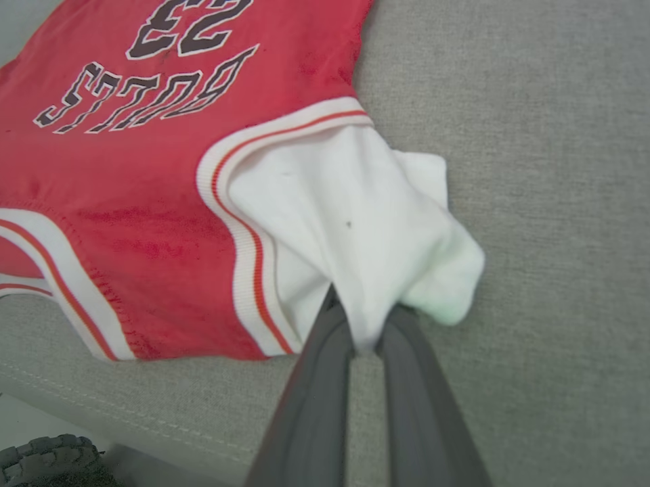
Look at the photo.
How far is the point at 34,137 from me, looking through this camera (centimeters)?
22.2 cm or so.

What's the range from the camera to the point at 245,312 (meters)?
0.131 m, roughly.

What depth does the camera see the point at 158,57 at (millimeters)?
The depth is 235 mm.

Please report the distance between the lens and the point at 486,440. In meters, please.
Estimated at 0.113 m.

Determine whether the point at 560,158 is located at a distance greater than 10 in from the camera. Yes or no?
no

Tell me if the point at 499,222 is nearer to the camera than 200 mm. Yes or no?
yes

